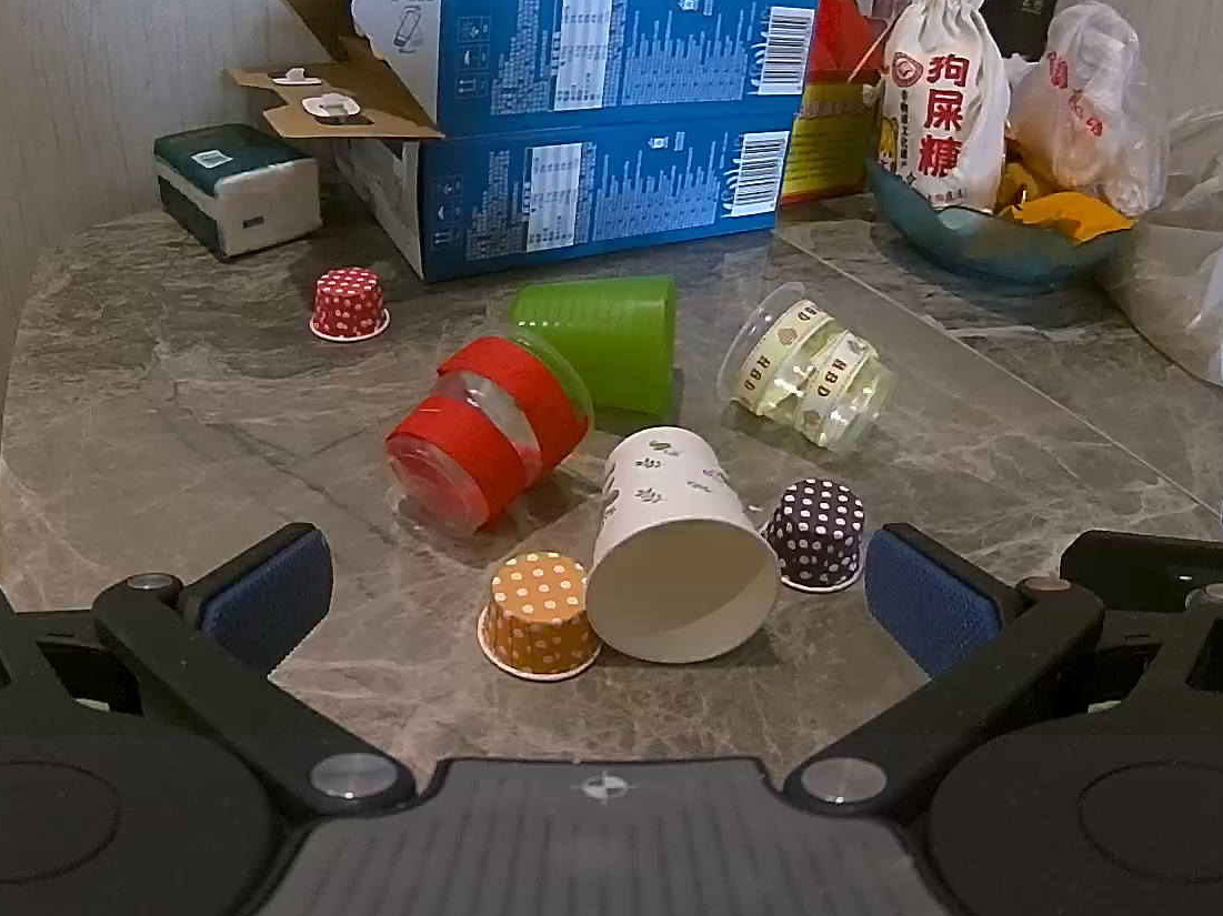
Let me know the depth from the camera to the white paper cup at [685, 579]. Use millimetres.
283
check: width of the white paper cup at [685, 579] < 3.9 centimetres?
no
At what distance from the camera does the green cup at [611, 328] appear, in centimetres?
40.3
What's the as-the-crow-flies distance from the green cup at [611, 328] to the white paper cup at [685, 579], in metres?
0.152
